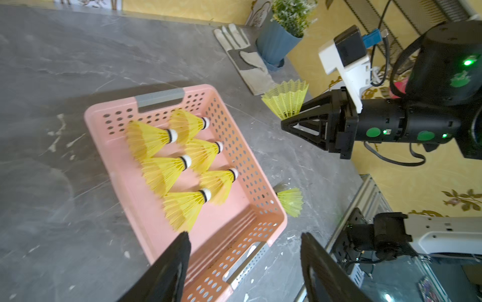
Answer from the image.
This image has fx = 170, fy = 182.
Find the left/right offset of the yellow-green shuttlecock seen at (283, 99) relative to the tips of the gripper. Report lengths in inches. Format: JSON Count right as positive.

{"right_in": 2.4}

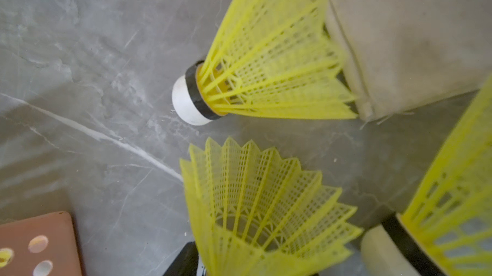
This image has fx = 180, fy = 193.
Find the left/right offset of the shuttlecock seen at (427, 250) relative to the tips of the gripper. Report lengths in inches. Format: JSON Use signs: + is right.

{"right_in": 2.5}

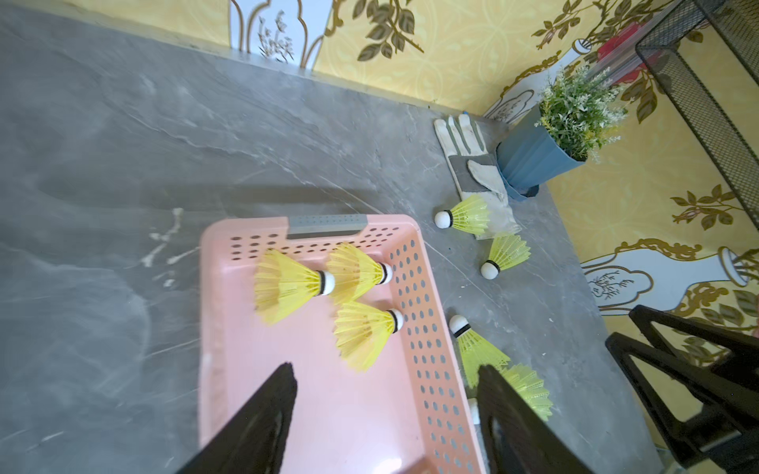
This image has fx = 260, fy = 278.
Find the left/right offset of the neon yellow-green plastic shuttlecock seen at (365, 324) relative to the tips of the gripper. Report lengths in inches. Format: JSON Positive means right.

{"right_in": -0.7}

